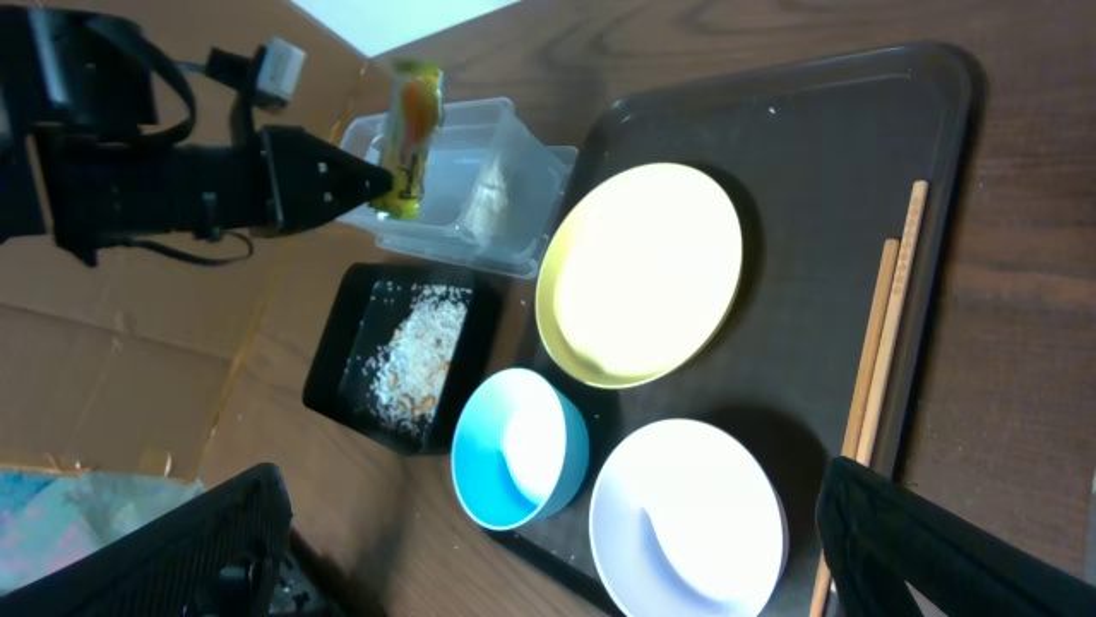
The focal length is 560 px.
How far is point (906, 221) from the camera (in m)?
0.323
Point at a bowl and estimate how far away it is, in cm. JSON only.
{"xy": [519, 439], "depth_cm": 46.4}
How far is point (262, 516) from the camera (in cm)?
8.6
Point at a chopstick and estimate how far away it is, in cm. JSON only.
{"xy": [893, 281], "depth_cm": 31.8}
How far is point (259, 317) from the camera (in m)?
0.954
